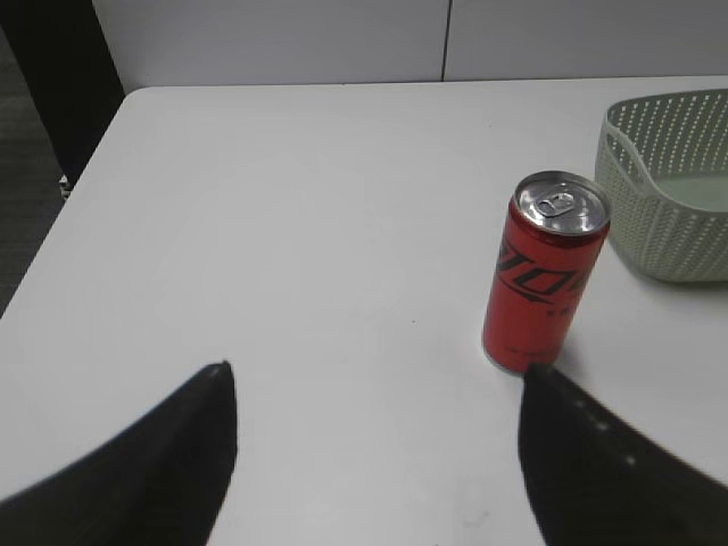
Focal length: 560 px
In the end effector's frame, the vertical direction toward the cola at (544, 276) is down.
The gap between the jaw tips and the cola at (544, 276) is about 23.6 centimetres.
